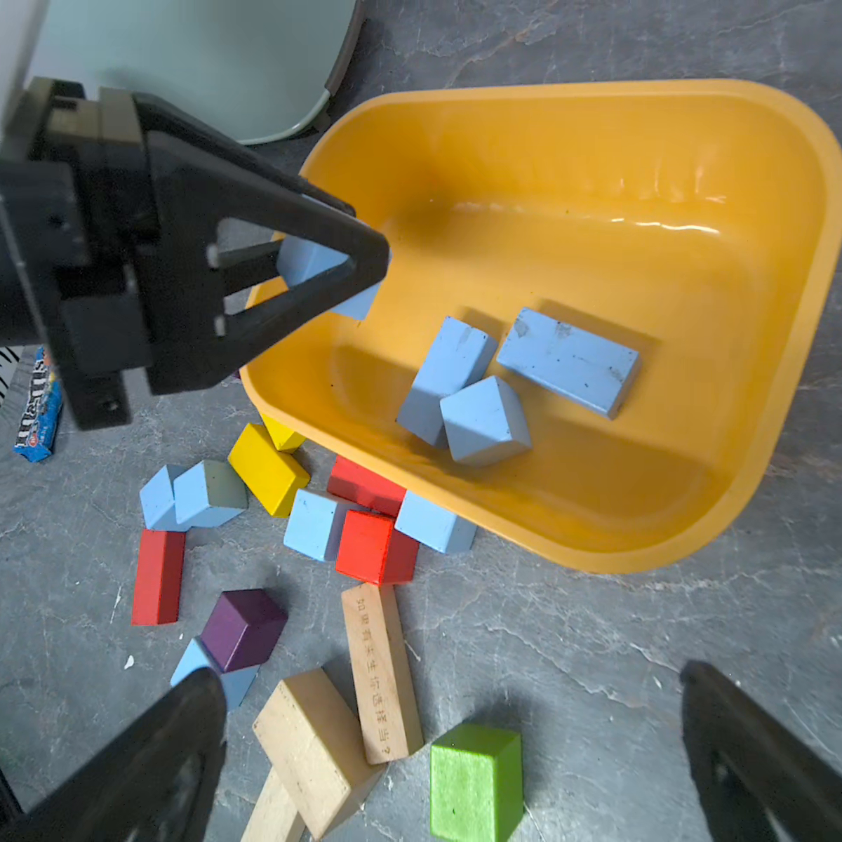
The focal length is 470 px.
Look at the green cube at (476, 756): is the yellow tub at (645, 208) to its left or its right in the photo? right
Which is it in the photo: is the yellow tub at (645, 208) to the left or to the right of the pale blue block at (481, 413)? right
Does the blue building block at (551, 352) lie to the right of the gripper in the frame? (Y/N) Y
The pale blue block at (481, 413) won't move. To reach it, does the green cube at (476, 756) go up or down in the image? up
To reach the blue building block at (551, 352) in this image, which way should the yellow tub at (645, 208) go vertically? down
